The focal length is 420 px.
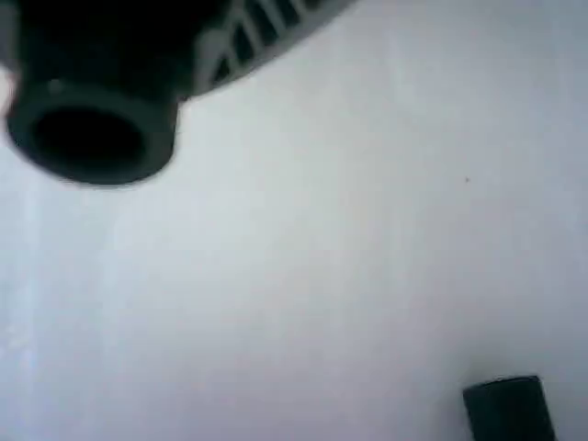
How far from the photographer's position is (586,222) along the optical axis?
0.211 meters

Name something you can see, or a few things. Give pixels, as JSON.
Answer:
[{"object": "black sleeve", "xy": [509, 410]}]

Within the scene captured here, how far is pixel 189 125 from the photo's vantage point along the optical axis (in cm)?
22.0

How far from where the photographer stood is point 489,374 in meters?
0.227
